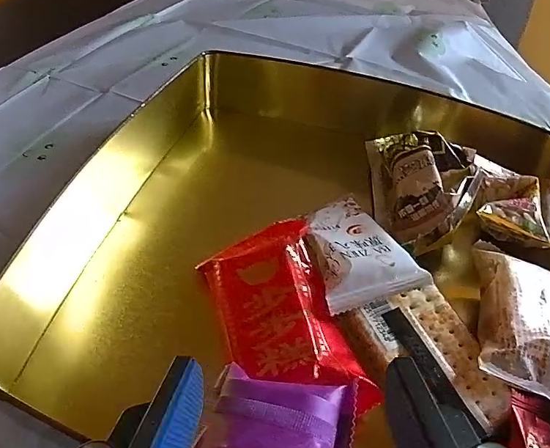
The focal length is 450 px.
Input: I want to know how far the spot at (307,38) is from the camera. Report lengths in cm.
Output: 45.2 centimetres
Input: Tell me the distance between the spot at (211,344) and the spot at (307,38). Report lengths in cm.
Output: 35.9 centimetres
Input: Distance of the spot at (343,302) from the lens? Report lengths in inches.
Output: 7.7 inches
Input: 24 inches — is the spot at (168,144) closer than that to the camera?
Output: yes
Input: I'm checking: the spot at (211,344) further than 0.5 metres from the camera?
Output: no
